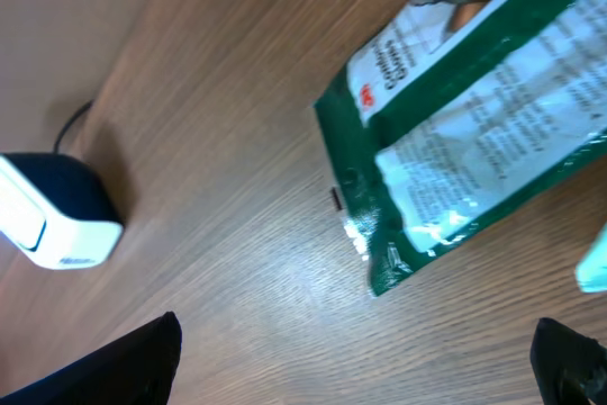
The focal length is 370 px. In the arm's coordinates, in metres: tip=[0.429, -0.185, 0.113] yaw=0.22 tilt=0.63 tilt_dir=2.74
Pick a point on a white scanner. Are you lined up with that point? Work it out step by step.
White scanner: pixel (61, 224)
Going straight down, the gripper lands at: (471, 250)
Gap right in the picture ≈ -0.379 m
Gap up in the picture ≈ -0.010 m (measured parallel to the ground, though from here the point appears above the landing spot)
Picture right, in the arm's axes = (cos(yaw), sin(yaw)) = (cos(0.22), sin(0.22)) = (0.976, 0.218)
Picture up, in the arm's axes = (-sin(yaw), cos(yaw)) = (-0.218, 0.976)
Move = gap right · picture right + gap up · picture up = -0.379 · (0.976, 0.218) + (-0.010) · (-0.218, 0.976) = (-0.368, -0.092) m
Goal = tip + move = (0.429, -0.185) + (-0.368, -0.092) = (0.061, -0.277) m
Distance to move = √((-0.368)² + (-0.092)²) = 0.379 m
Lined up (within 0.02 m)? 0.379 ≥ 0.02, so no
